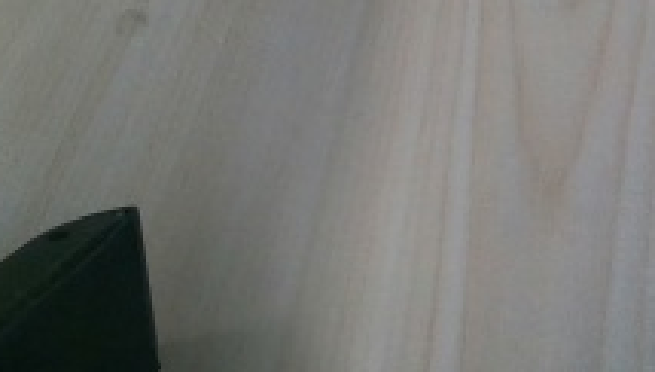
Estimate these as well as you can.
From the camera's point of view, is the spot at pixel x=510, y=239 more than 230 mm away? no
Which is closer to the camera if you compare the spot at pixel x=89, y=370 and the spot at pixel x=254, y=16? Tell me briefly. Closer: the spot at pixel x=89, y=370
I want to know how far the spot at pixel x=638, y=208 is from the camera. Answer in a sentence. The depth is 103 mm.
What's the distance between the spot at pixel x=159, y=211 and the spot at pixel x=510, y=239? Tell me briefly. Close to 57 mm.
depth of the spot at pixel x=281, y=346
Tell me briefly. Looks like 99 mm.
